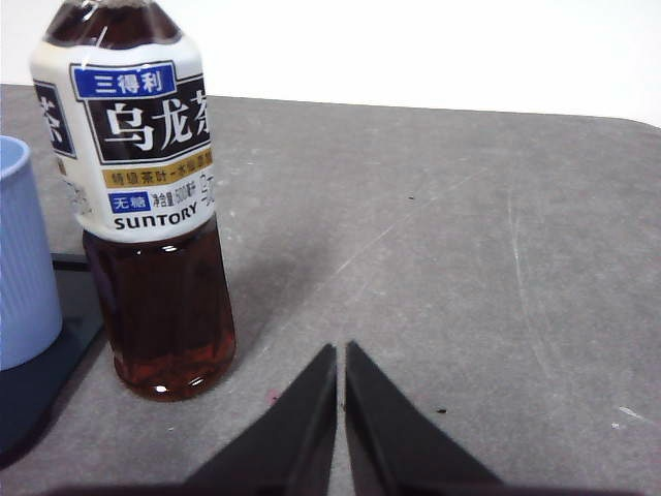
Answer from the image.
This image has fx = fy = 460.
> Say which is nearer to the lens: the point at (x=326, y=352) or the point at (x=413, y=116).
point at (x=326, y=352)
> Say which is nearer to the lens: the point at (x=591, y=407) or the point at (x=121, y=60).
point at (x=121, y=60)
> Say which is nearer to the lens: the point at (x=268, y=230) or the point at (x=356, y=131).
point at (x=268, y=230)
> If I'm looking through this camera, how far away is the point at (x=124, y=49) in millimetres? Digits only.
157
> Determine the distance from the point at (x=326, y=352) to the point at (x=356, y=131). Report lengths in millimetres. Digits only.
517
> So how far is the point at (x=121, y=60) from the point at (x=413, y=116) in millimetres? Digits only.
554
